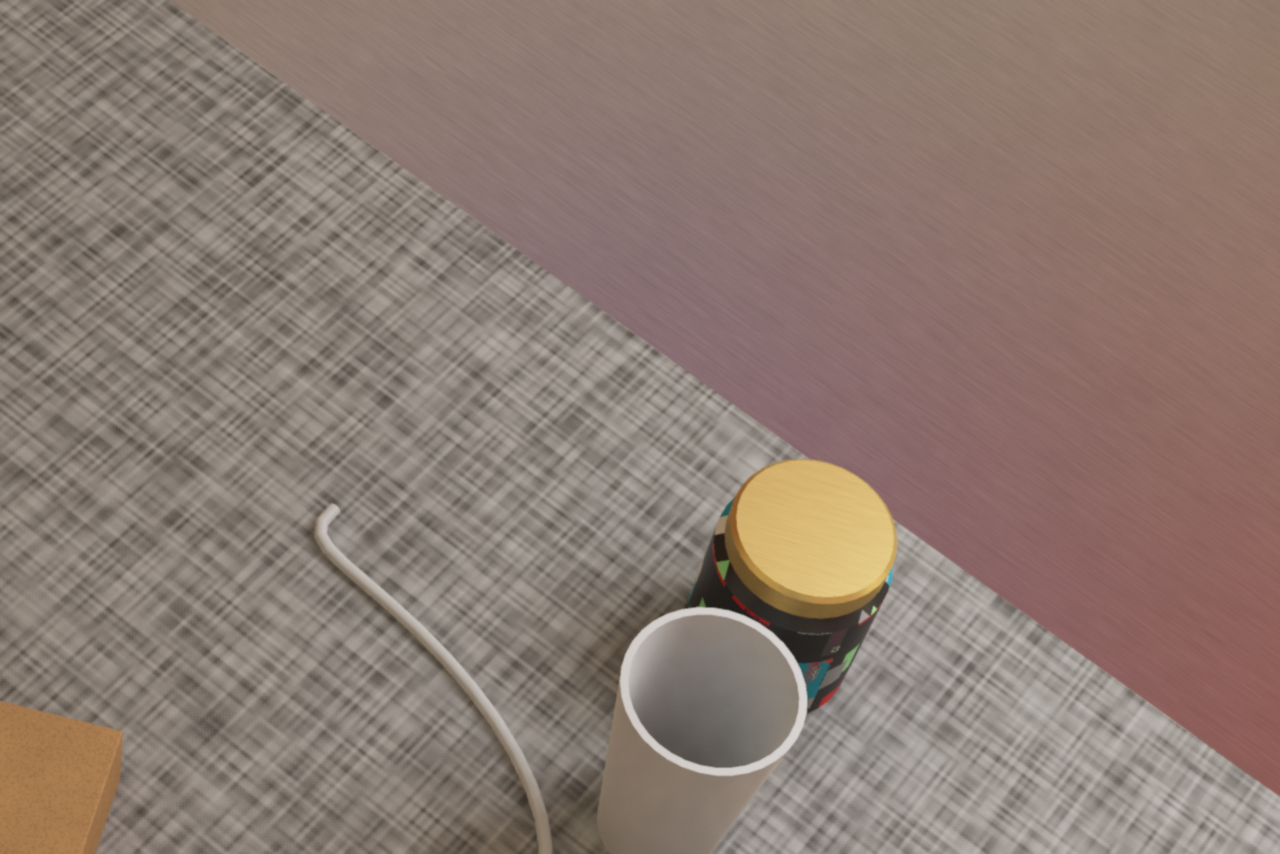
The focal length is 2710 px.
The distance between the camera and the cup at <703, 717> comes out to 107.2 cm.
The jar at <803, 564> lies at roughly 106.1 cm from the camera.
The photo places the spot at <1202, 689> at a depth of 224.0 cm.
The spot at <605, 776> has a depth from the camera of 105.6 cm.
